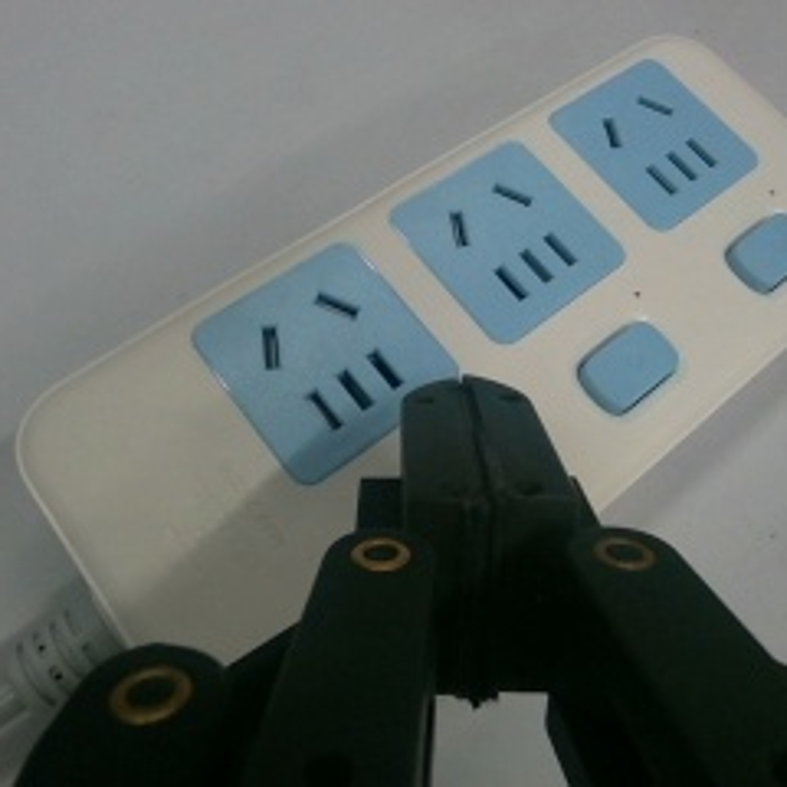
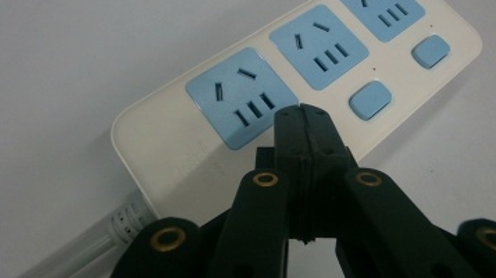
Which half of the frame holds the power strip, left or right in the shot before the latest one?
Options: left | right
right
